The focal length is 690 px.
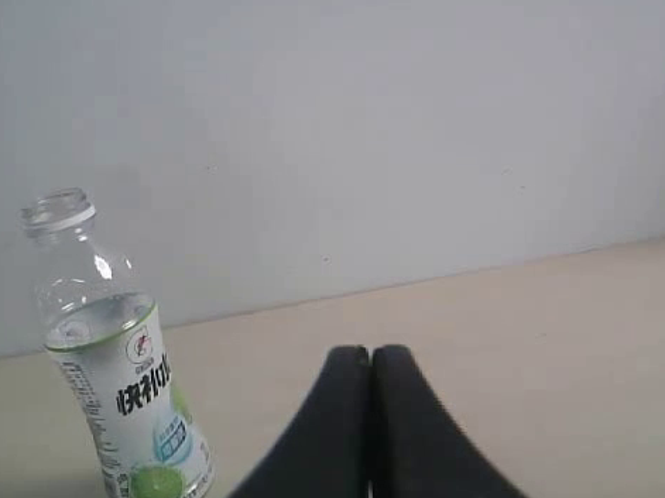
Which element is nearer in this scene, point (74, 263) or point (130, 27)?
point (74, 263)

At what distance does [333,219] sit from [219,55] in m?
0.198

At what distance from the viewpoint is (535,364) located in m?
0.546

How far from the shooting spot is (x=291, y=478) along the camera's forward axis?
0.075 m

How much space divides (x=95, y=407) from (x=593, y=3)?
1.726ft

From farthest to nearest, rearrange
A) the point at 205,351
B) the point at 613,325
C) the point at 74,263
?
the point at 205,351, the point at 613,325, the point at 74,263

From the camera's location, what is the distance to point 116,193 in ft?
2.400

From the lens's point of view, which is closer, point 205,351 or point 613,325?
point 613,325

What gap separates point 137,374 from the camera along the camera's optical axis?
0.453 meters

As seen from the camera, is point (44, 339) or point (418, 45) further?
point (418, 45)

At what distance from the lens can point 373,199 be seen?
70.9 centimetres

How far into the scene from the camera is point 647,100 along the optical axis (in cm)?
64.5

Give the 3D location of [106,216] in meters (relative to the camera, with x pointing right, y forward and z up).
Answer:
(-0.236, 0.744, 0.035)

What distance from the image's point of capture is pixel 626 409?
0.473 meters

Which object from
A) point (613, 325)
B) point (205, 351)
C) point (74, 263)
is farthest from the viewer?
point (205, 351)

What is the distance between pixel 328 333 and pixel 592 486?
0.306m

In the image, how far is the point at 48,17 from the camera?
661 mm

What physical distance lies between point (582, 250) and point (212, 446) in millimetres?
413

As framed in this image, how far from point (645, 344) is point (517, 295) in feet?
0.462

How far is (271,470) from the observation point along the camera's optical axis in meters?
0.077

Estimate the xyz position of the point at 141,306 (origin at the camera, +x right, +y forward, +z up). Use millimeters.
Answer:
(-122, 456, -37)

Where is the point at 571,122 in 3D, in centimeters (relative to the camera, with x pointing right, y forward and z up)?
(23.1, 65.9, 12.3)

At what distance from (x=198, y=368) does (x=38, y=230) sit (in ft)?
0.927
